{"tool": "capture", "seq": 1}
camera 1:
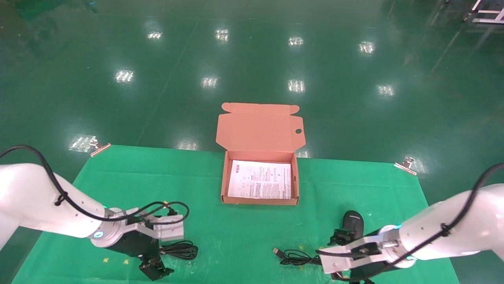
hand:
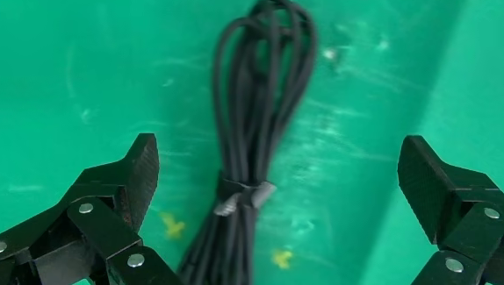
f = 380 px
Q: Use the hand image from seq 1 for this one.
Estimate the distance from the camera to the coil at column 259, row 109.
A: Approximately 19.2 cm.
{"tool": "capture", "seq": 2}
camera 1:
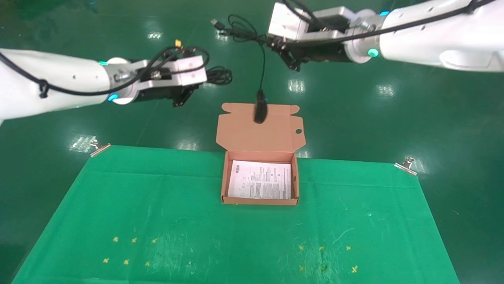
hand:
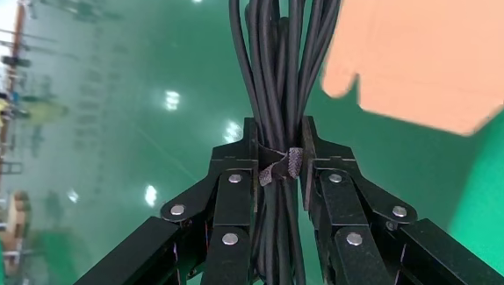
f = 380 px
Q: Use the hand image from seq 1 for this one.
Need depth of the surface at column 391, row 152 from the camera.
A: Approximately 20.5 cm.
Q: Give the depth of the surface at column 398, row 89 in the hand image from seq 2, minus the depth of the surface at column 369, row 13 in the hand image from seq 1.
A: 24.0 cm.
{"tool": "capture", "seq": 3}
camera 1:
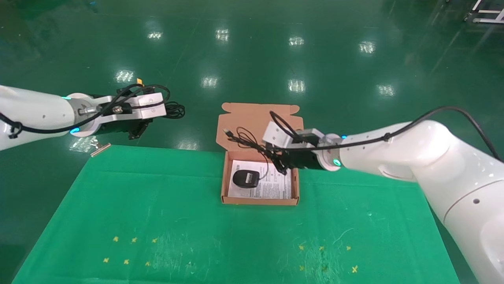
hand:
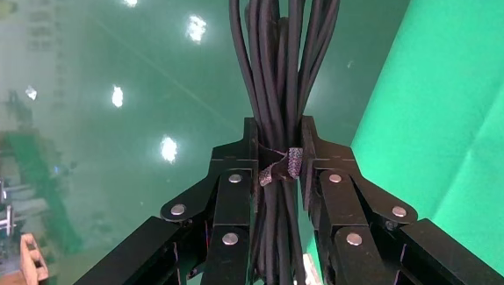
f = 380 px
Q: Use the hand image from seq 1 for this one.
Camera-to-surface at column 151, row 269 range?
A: Approximately 8.4 cm.
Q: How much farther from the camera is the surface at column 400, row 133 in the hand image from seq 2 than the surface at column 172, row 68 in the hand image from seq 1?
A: 28.7 cm.
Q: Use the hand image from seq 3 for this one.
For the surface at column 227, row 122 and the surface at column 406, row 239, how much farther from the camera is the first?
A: Approximately 50.8 cm.
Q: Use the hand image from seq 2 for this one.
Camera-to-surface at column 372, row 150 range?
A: Approximately 51.5 cm.
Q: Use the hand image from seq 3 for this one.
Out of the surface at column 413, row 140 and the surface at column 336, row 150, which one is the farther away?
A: The surface at column 413, row 140.
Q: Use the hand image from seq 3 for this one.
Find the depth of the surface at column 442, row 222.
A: Approximately 39.2 cm.
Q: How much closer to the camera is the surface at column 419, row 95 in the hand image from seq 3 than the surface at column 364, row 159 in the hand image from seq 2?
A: 14.0 cm.
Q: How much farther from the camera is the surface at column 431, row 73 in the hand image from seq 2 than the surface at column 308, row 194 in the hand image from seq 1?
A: 18.9 cm.
